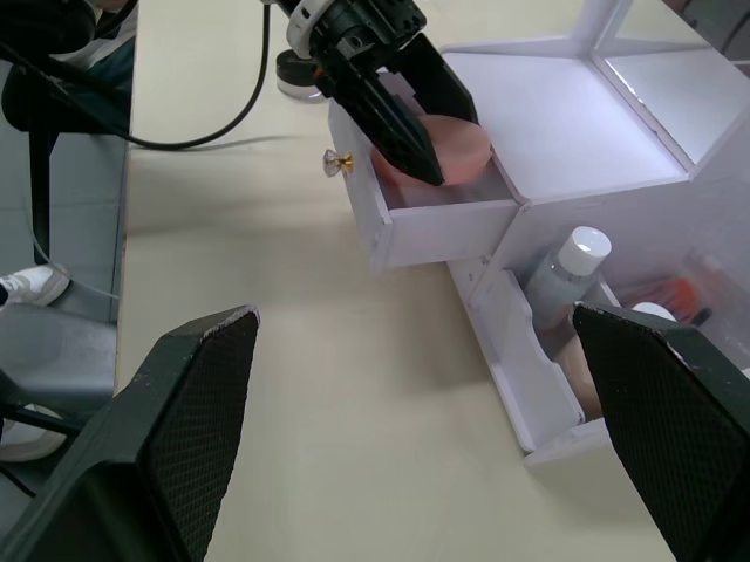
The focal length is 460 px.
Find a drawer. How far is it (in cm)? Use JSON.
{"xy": [428, 225], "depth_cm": 25.0}
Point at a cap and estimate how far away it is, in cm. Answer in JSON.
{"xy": [587, 246], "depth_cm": 25.2}
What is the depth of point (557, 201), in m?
0.26
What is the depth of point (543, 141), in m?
0.29
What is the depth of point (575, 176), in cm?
27.6
